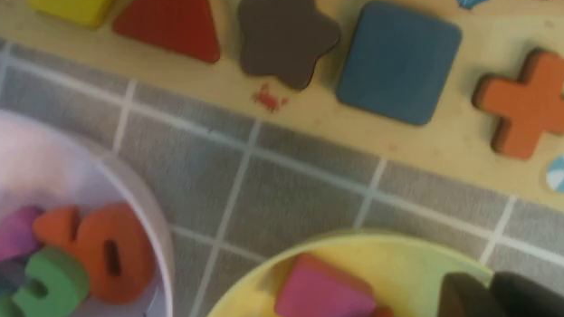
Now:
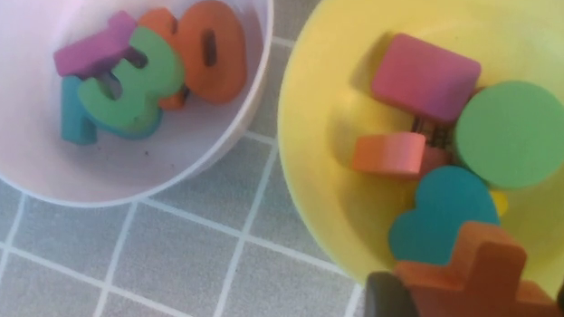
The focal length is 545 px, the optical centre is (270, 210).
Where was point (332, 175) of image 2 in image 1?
out of view
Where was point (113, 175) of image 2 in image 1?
out of view
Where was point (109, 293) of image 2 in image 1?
out of view
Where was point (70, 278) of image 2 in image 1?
out of view
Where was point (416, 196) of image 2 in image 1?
out of view
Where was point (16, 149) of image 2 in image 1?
out of view
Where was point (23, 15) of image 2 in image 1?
out of view
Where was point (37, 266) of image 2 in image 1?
out of view
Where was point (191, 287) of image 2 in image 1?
out of view
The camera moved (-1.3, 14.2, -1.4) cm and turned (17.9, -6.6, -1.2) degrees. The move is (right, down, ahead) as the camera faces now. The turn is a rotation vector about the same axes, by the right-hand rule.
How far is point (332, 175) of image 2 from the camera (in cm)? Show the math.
In image 1: out of view, so can't triangulate
Estimated depth ≈ 20.1 cm
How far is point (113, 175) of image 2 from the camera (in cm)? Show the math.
In image 1: out of view, so can't triangulate
Estimated depth ≈ 22.0 cm
